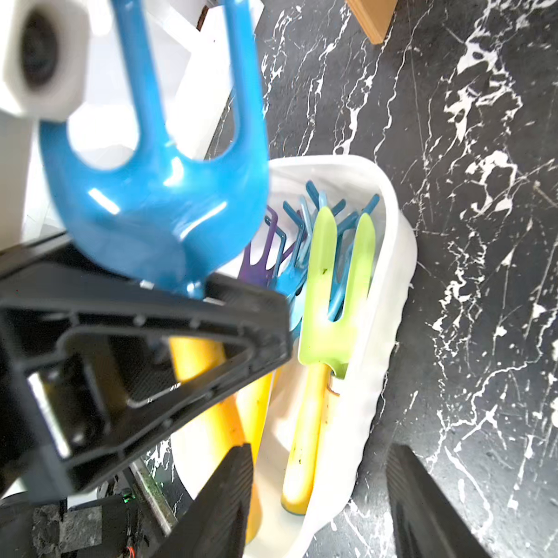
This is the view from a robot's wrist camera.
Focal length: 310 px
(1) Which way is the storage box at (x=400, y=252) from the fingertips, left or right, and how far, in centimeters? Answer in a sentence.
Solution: The side offset from the fingertips to the storage box at (x=400, y=252) works out to 4.7 cm to the right.
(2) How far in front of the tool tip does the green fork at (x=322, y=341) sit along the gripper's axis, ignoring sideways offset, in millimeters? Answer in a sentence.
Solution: Projected onto the approach axis, the distance from the fingertips to the green fork at (x=322, y=341) comes to 100 mm.
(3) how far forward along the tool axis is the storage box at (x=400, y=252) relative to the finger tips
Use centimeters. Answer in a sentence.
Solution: Moving straight along its axis, the tool tip reaches the level of the storage box at (x=400, y=252) after 11.5 cm.
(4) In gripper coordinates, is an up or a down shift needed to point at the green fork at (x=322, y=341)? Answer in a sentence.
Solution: For pointing at the green fork at (x=322, y=341), the required vertical shift in the tool frame is down.
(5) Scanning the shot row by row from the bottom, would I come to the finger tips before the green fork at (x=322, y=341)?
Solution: Yes.
